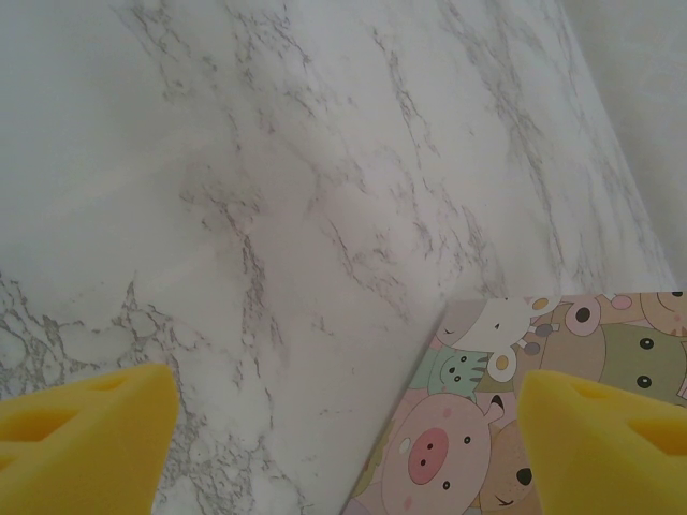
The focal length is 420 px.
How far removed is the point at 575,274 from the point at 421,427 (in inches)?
10.54

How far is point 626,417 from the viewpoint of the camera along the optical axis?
69 mm

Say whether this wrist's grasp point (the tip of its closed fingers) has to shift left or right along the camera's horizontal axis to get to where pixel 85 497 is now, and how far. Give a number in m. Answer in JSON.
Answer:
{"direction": "left", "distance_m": 0.041}

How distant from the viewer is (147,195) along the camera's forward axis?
185mm

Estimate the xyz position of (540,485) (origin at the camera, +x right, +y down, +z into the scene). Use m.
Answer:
(0.040, 0.046, 0.084)

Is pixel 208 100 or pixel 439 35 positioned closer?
pixel 208 100

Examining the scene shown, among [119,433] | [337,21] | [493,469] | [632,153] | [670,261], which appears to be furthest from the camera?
[670,261]

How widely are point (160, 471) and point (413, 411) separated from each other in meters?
0.17

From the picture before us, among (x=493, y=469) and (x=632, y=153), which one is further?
(x=632, y=153)

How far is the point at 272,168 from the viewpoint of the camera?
8.80 inches

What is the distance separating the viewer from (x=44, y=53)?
0.553 feet

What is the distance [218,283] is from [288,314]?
1.58 inches

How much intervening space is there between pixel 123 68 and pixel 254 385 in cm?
15.8

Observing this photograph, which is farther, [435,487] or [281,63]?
[281,63]

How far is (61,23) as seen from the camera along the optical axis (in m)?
0.17

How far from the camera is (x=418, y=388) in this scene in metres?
0.25

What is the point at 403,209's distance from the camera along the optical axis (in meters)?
0.28

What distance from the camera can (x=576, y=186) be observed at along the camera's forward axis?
1.418 feet

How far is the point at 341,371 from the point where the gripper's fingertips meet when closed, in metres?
0.14

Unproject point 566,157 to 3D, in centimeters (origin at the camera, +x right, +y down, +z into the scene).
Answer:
(23.2, -10.3, 42.9)

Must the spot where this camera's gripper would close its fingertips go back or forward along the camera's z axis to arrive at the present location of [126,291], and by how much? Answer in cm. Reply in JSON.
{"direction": "forward", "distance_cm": 7.9}

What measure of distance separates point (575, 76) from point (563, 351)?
0.40 meters

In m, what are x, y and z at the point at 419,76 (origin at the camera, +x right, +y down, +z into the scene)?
(0.057, -0.133, 0.307)

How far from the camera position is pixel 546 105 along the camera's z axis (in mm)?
419

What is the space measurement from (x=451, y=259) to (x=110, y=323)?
21.7 cm

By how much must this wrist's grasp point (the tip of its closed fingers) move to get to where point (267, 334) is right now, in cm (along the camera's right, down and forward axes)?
(-3.8, 0.9, 11.4)

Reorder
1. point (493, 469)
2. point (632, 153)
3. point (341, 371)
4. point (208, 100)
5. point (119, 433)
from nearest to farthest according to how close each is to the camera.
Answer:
1. point (119, 433)
2. point (493, 469)
3. point (208, 100)
4. point (341, 371)
5. point (632, 153)
